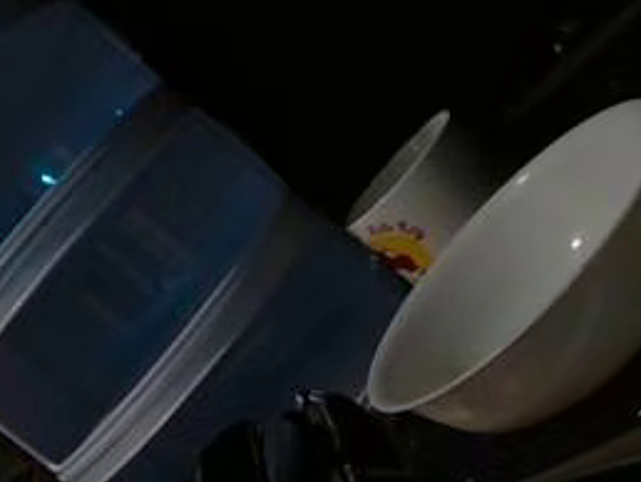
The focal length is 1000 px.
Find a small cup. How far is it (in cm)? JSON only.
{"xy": [423, 195], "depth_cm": 53.7}
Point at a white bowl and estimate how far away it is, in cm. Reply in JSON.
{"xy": [490, 366], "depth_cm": 34.5}
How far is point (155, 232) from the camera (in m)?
0.587
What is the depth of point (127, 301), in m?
0.586
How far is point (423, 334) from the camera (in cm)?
46.2
